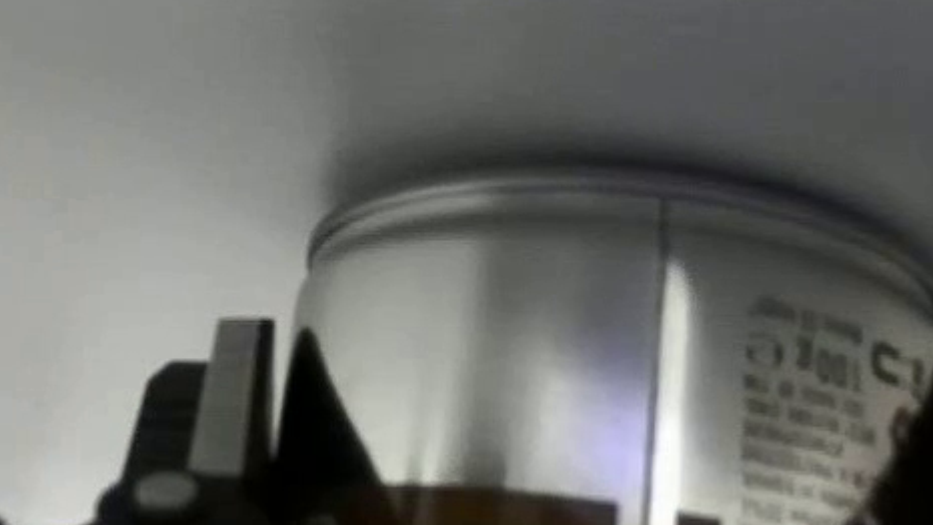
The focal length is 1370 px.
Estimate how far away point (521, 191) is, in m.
0.14
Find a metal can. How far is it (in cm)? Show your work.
Position in the image: (625, 349)
Edges: (350, 418), (893, 444)
Span in the image = sqrt((893 - 350)^2 + (444 - 418)^2) = 544 px
Real span ≈ 5.5 cm
Depth = focal length * real span / span in the image = 1370 * 5.5 / 544 = 13.9 cm
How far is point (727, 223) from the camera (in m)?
0.14
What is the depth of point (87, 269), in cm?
21.5
